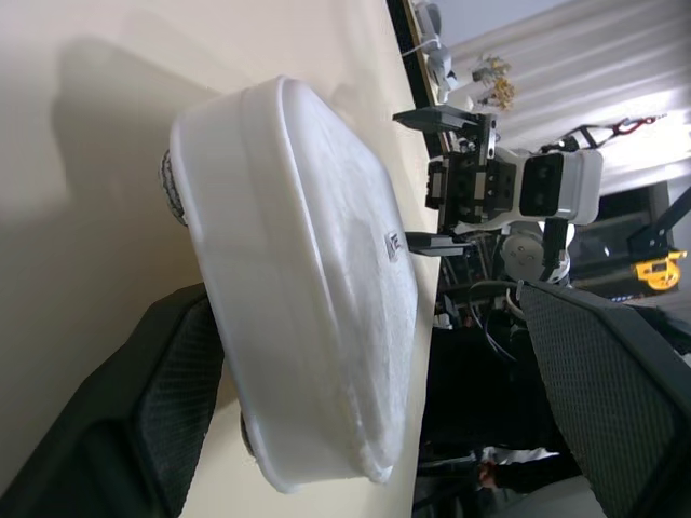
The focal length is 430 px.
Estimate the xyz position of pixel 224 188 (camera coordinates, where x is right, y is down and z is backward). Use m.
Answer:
(-0.020, -0.012, -0.070)

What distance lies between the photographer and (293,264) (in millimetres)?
68

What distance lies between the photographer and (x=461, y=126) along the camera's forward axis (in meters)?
0.283

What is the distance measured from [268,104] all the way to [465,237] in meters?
0.330

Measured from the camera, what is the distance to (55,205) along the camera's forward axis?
8.0 centimetres

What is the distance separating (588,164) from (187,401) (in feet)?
0.903

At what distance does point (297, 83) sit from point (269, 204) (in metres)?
0.024

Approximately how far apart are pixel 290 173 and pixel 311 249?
13 mm

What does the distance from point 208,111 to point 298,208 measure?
24mm

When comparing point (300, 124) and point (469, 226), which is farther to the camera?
point (469, 226)

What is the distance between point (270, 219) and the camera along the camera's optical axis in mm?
69

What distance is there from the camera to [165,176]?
7.7 centimetres

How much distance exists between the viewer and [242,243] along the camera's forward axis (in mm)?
70

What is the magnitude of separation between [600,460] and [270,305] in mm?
61

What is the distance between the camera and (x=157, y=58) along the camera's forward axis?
0.112 m

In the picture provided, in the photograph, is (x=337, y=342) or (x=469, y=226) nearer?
(x=337, y=342)

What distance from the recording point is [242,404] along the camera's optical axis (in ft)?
0.247

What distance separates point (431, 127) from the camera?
0.279 meters

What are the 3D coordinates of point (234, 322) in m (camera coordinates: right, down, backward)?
(-0.018, 0.010, -0.071)

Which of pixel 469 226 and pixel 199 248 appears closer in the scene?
pixel 199 248

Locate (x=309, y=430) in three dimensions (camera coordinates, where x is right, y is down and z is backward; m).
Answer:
(-0.006, 0.030, -0.074)
